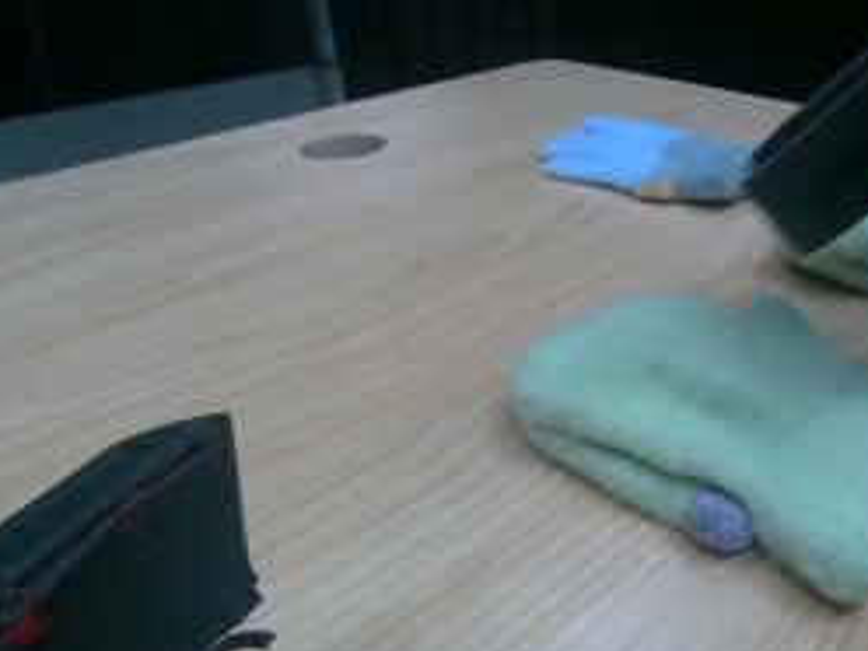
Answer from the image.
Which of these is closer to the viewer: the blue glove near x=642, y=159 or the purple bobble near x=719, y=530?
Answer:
purple bobble
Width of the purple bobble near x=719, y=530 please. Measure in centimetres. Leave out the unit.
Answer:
1.5
